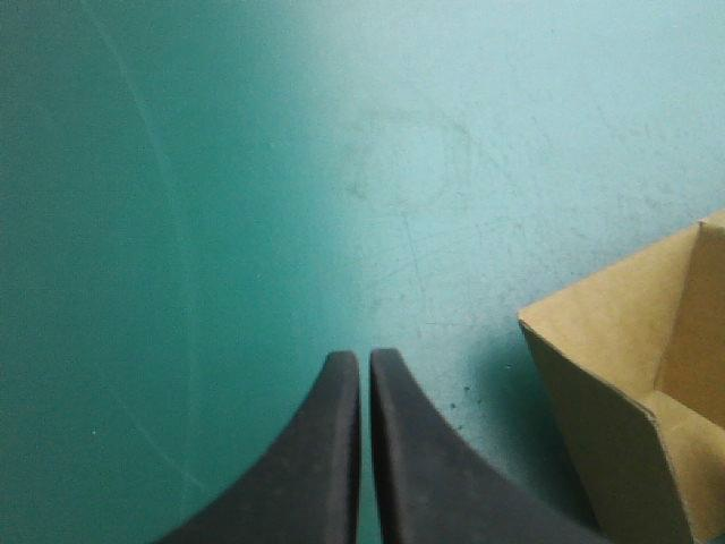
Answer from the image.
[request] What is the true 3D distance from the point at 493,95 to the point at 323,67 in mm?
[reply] 115 mm.
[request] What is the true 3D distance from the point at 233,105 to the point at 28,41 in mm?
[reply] 157 mm.
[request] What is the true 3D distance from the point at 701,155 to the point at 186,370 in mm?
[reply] 339 mm.
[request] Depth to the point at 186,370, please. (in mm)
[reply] 324 mm.
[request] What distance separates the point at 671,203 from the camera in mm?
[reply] 345 mm.
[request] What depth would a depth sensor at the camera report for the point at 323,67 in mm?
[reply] 380 mm.
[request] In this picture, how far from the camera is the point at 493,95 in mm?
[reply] 369 mm.
